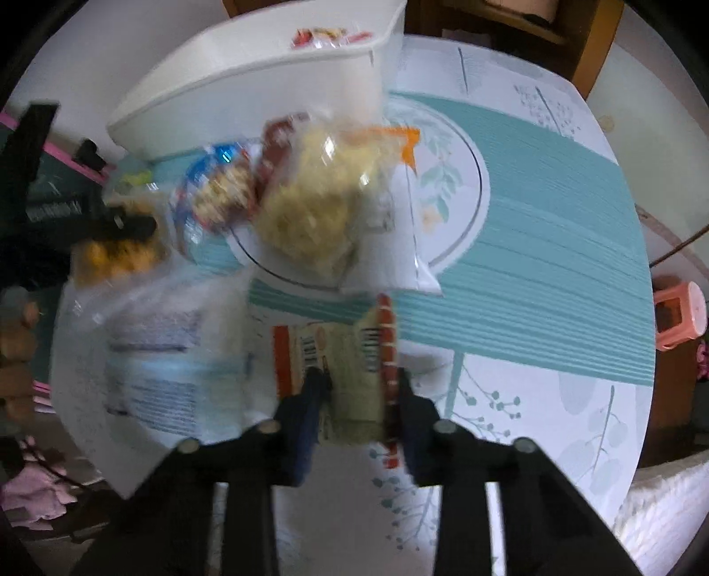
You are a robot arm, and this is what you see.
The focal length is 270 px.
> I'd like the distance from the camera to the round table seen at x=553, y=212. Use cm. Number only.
15.3
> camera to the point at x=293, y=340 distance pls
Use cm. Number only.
14.6
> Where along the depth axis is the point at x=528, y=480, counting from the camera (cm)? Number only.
5.0
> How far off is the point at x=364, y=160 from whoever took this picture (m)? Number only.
0.123
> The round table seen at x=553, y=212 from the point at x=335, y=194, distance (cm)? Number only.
15.9
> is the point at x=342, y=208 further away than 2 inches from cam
Yes
